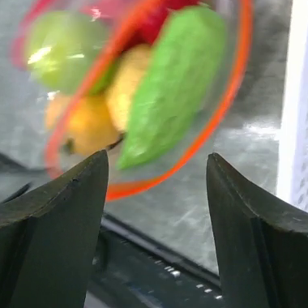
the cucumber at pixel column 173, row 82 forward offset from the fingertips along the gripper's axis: 7 cm
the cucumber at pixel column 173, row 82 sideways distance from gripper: right 1 cm
